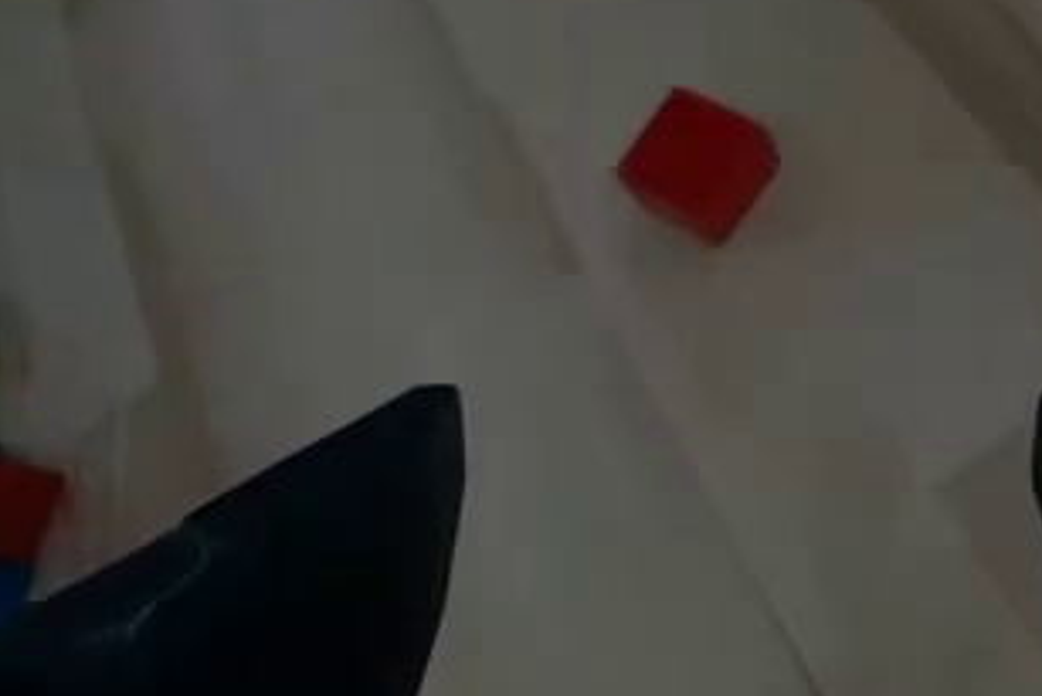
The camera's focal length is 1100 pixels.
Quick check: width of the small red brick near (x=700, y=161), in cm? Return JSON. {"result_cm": 4}
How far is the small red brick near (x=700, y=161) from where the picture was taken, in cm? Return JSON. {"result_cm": 29}
